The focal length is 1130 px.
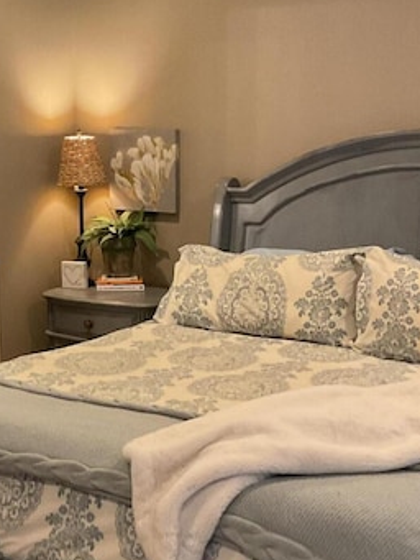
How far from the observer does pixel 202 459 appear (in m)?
2.63

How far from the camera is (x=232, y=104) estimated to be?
16.2ft

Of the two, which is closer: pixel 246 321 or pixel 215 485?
pixel 215 485

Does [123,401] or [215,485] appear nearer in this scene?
[215,485]

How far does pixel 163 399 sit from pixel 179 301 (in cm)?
111

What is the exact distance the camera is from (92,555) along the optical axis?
111 inches

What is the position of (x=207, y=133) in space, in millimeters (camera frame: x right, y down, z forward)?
(-14, -646, 5014)

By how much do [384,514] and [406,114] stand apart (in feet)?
7.79

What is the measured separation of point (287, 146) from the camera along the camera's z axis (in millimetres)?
4795

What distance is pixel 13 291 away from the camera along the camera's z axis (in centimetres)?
522

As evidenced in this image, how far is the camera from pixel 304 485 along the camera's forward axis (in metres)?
2.59

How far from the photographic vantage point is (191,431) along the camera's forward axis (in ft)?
8.99

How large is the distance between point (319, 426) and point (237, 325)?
4.82 ft

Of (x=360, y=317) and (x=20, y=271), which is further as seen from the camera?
(x=20, y=271)

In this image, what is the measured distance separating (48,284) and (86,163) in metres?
0.65

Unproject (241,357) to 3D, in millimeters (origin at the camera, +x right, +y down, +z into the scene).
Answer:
(106, 264, 3876)

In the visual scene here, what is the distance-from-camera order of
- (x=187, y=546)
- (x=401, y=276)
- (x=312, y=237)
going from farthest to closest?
(x=312, y=237)
(x=401, y=276)
(x=187, y=546)

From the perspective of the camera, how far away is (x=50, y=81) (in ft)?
17.3

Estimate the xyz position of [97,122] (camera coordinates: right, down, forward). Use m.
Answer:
(-0.54, -0.76, 5.39)

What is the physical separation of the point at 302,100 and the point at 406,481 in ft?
8.04

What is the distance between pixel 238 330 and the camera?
166 inches

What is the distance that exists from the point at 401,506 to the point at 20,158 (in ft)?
10.4

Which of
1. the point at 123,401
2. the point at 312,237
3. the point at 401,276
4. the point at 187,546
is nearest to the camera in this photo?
the point at 187,546
